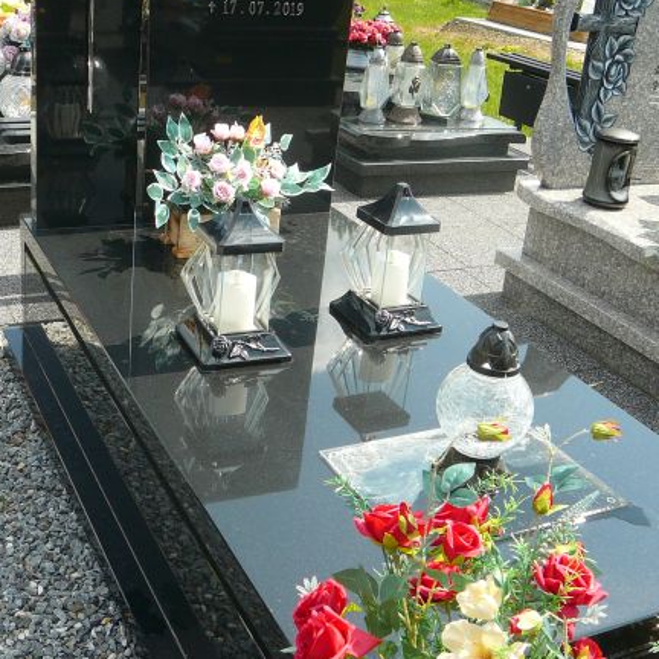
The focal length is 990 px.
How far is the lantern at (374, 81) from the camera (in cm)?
441.9
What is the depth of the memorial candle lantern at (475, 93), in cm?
456.2
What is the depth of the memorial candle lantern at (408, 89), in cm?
442.1
